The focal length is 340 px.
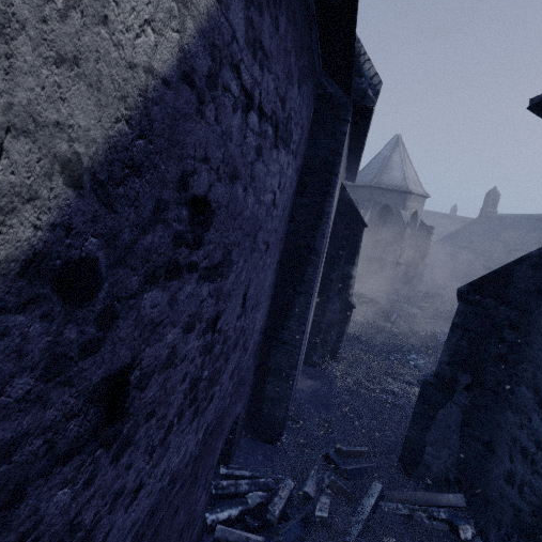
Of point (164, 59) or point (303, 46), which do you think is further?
point (303, 46)

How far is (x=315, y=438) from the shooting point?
723cm

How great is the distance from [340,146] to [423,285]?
29015mm

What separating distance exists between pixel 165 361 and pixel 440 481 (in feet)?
21.2

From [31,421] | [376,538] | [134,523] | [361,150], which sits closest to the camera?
[31,421]

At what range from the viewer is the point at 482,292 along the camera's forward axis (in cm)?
567

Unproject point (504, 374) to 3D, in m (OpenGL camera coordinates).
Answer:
(3.83, -1.69, -5.59)

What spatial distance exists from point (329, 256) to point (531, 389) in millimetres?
6268

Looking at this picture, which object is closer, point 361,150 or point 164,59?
point 164,59

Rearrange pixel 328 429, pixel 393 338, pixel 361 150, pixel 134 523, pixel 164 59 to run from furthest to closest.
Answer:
pixel 393 338 > pixel 361 150 > pixel 328 429 > pixel 134 523 > pixel 164 59

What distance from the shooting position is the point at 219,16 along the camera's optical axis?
177 cm

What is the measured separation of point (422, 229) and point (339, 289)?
65.0 feet

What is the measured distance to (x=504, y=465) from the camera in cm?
529

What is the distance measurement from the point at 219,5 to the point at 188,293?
5.33 ft

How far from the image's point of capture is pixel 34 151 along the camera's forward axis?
934 mm

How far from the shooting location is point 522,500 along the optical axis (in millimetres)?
3245

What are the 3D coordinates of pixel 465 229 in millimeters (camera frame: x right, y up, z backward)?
(28236, 6104, -48688)

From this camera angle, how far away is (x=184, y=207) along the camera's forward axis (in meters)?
1.89

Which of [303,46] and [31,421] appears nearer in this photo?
[31,421]

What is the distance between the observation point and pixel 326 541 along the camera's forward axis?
5077 mm

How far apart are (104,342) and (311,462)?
6292 millimetres

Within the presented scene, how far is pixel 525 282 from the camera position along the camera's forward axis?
5335mm

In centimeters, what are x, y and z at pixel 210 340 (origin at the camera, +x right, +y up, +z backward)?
(-51, -58, -291)
